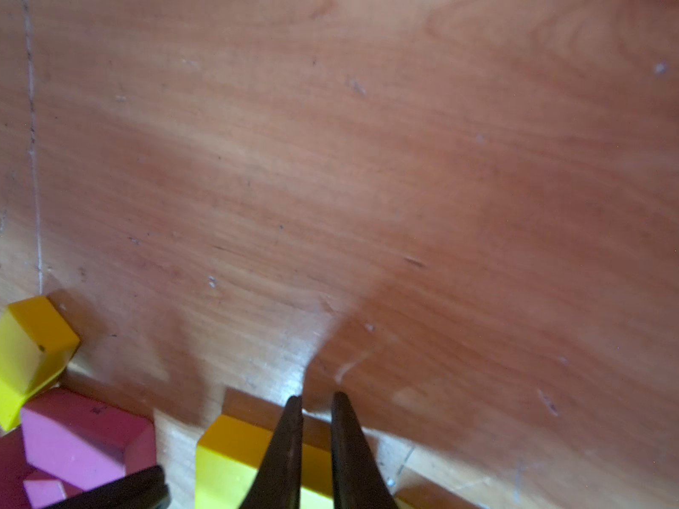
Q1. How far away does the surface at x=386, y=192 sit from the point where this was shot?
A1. The camera is 83 millimeters from the surface at x=386, y=192.

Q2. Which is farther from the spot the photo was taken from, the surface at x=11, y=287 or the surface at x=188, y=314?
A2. The surface at x=11, y=287 is deeper.

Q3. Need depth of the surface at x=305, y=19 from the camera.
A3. Close to 81 millimeters.

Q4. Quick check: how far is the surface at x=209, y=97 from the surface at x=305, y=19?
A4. Best guess: 38 millimeters.

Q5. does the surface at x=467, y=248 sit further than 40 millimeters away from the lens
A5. yes

